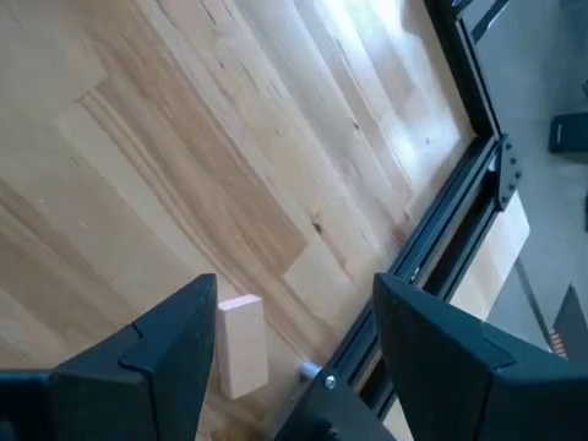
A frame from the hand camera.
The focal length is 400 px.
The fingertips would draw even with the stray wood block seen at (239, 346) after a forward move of 116 mm.
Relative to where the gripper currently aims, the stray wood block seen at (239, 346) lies 26 mm left and 109 mm down.
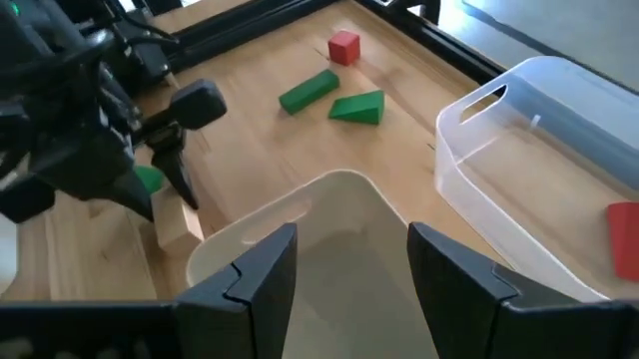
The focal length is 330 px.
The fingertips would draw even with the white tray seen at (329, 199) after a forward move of 142 mm.
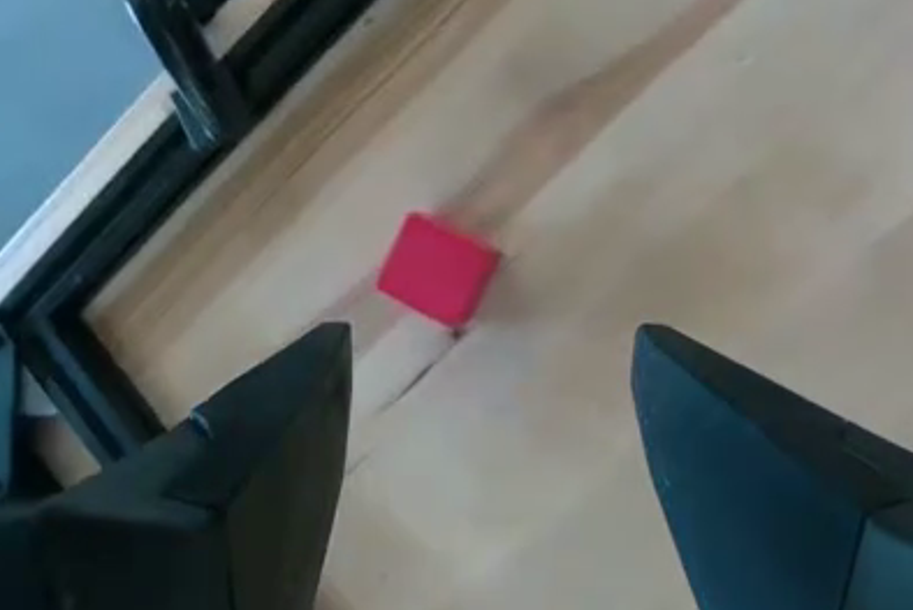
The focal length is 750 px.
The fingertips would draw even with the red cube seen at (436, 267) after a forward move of 131 mm.
